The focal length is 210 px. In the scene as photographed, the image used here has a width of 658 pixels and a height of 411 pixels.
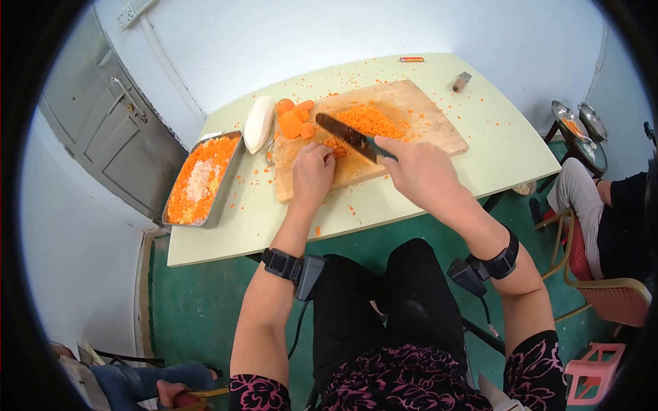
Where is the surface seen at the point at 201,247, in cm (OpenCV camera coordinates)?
(-29.7, 8.5, 36.7)

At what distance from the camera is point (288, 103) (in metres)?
0.44

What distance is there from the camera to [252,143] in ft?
1.40

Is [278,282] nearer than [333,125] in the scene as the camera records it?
Yes

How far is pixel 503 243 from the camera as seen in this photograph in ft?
0.65

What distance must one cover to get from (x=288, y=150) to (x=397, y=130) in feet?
0.74

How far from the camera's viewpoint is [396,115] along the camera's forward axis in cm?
41.2

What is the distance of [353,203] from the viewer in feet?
1.16

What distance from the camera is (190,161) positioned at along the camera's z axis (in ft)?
1.43

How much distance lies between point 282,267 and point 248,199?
0.19 metres

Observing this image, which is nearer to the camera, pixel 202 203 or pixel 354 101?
pixel 202 203

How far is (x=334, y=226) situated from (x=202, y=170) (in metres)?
0.34

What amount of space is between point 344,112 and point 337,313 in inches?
19.99

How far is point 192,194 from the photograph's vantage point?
1.263 ft

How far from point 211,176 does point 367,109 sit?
370 millimetres

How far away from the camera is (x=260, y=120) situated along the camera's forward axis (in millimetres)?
439

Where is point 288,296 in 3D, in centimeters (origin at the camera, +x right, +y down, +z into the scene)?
(-8.1, 13.2, 28.7)

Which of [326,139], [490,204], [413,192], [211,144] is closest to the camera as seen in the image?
[413,192]

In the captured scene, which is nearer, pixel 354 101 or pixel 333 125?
pixel 333 125

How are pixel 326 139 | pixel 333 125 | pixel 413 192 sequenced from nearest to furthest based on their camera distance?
1. pixel 413 192
2. pixel 333 125
3. pixel 326 139

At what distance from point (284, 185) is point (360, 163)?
142mm

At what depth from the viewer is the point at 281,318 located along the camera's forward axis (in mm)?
277

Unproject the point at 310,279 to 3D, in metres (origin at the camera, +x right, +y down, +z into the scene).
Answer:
(-0.046, 0.102, 0.285)
